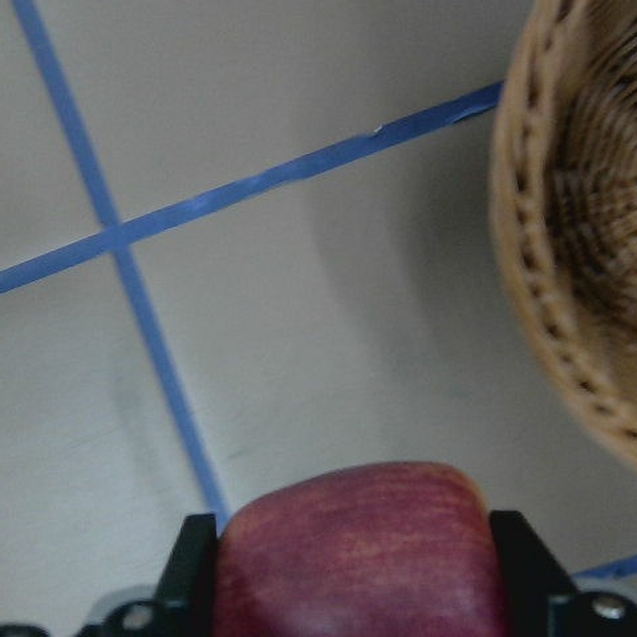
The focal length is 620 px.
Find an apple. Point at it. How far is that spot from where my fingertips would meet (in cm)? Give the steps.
Where the fingertips would meet: at (350, 540), depth ~ 16.0 cm
Apple: at (372, 550), depth ~ 12.3 cm
Forward = object depth - fingertip depth = 12.3 - 16.0 = -3.7 cm
Right of the fingertips ~ 0.2 cm
Down from the fingertips ~ -1.2 cm
Distance = sqrt(forward**2 + right**2 + down**2) = sqrt((-3.7)**2 + 0.2**2 + (-1.2)**2) = 3.9 cm
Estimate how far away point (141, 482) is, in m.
0.31
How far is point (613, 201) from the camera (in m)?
0.27
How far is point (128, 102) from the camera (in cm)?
27.6
